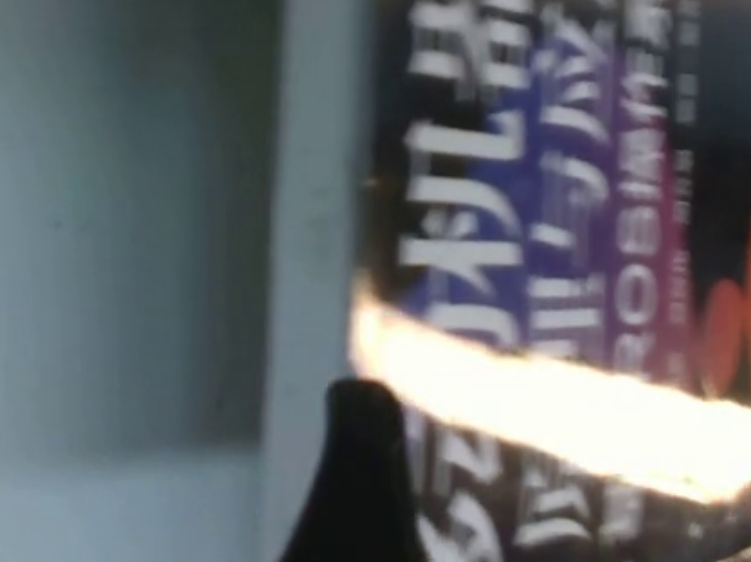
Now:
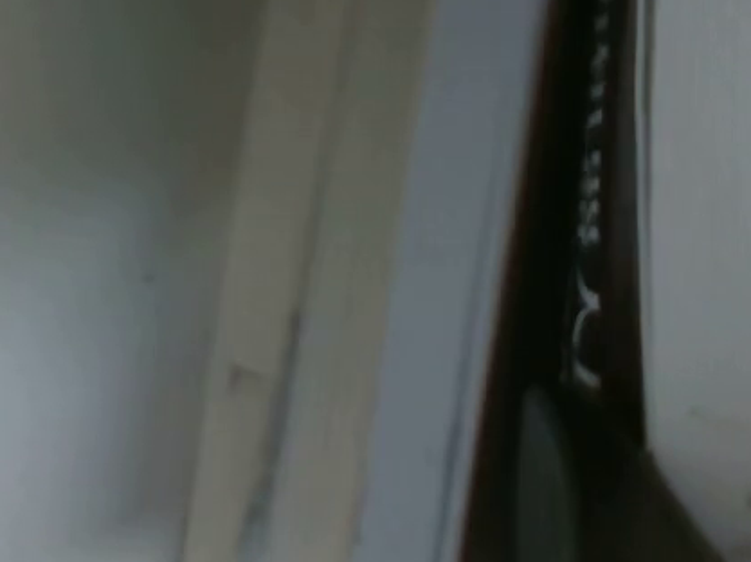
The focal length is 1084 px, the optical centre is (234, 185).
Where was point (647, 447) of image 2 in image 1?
on the gripper
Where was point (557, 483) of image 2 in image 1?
on the gripper
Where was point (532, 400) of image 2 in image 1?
on the gripper
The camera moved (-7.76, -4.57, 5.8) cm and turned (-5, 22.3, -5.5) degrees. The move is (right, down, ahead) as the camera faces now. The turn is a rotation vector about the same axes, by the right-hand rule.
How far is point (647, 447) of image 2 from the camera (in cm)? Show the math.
Same point in image 1: it moves with the camera, so can't triangulate
Depth by eye ~ 10.0 cm
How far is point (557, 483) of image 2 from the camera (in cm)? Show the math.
Same point in image 1: it moves with the camera, so can't triangulate
Depth by eye ~ 9.2 cm
